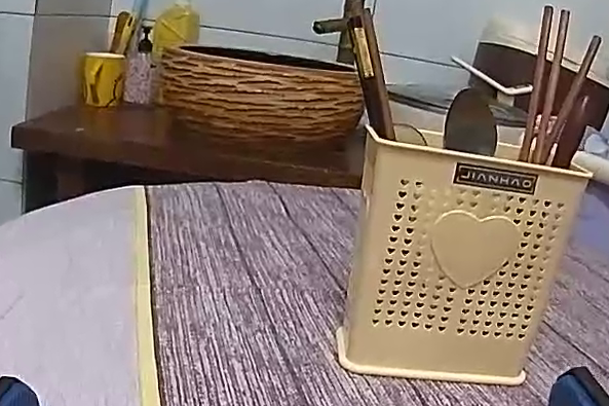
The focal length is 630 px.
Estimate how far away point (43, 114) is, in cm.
109.3
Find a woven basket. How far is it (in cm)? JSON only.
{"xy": [226, 91], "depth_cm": 98.8}
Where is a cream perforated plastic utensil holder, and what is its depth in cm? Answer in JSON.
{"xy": [460, 240], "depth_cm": 37.8}
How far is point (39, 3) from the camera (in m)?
0.991
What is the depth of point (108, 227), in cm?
57.0
